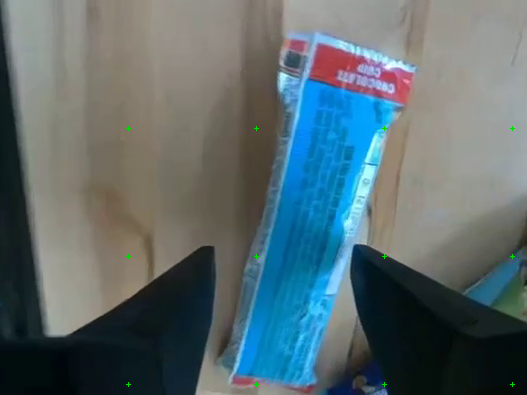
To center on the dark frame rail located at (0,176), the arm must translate left.
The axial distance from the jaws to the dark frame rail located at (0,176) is 0.041 metres.
